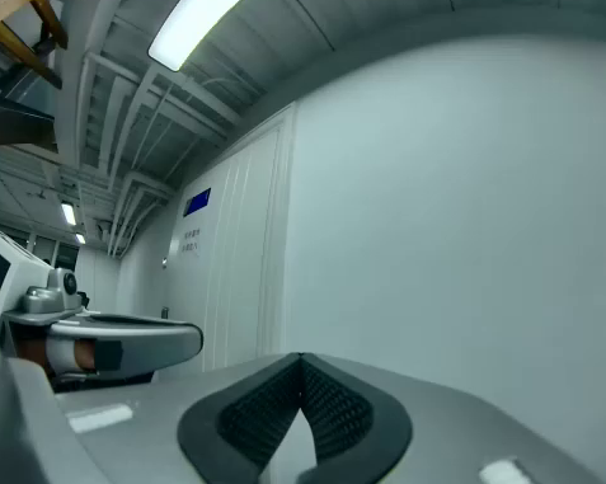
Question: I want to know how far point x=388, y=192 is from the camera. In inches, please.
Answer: Estimated at 17.1 inches.

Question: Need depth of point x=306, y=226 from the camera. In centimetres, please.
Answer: Roughly 55.0 centimetres from the viewpoint.

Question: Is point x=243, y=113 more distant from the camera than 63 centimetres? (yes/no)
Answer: Yes

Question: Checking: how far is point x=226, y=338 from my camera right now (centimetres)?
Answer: I'd say 62.6 centimetres.

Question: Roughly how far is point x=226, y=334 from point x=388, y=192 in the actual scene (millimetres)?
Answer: Around 701 millimetres.

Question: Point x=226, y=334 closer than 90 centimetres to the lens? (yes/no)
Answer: Yes

